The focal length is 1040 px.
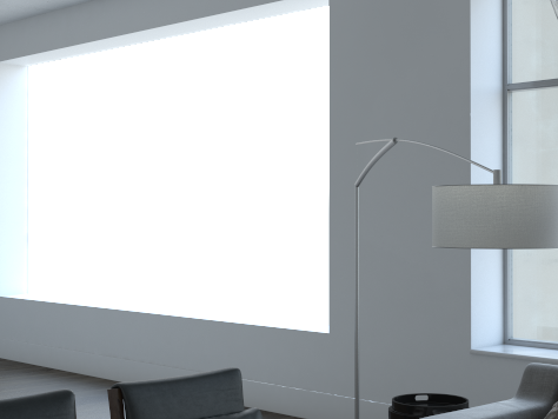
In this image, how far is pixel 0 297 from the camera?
402 inches

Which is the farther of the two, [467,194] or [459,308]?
[459,308]

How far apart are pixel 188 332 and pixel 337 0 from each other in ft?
9.20

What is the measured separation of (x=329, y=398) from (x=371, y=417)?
1.26 feet

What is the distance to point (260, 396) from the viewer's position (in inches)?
291

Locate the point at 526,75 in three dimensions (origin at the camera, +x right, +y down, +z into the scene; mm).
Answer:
(3954, -2131, 16509)

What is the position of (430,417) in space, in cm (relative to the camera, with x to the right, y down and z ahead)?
(63, 86, 431)

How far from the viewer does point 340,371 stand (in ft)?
22.4

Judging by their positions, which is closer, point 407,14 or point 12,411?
point 12,411

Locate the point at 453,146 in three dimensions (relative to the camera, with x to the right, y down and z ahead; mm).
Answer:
(1038, -373, 6156)

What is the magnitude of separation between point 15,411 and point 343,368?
3.26 meters

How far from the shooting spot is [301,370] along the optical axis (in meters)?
7.10

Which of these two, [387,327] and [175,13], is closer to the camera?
[387,327]

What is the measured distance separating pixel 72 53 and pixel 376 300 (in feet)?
14.7

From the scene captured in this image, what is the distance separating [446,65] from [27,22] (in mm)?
5034

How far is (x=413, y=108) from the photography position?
6382 millimetres

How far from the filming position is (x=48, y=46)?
957 cm

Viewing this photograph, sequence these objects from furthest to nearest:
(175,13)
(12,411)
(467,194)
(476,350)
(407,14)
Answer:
(175,13) → (407,14) → (476,350) → (12,411) → (467,194)

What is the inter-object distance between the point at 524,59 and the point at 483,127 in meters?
11.1

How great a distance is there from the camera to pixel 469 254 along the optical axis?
6.07 m

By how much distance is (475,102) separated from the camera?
6.09m

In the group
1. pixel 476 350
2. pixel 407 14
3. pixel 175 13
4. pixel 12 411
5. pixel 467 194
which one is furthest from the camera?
pixel 175 13

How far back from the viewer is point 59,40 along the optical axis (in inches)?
371
